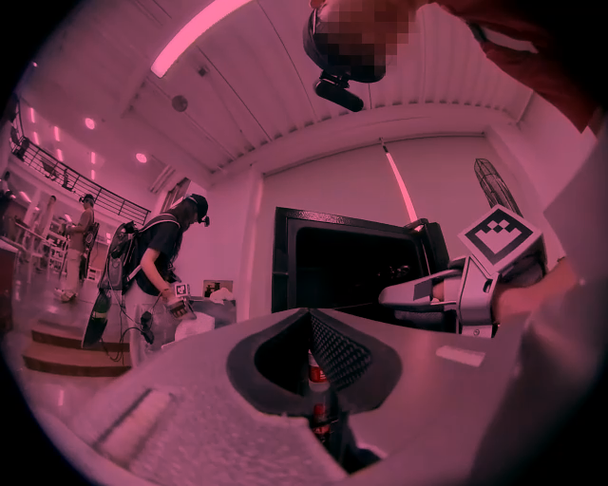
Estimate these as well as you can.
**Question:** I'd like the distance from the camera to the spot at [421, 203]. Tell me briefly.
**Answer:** 116cm or so.

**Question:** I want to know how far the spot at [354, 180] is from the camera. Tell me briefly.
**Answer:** Approximately 150cm.

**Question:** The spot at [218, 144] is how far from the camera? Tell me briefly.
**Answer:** Approximately 175cm.

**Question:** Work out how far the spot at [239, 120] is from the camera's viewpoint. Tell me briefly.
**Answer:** I'd say 145cm.

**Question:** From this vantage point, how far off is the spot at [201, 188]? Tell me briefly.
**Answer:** Around 252cm.

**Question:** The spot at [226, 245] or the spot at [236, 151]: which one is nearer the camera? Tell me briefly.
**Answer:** The spot at [226, 245], I think.

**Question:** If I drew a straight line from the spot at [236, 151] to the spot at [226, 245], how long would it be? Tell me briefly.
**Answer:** approx 151cm

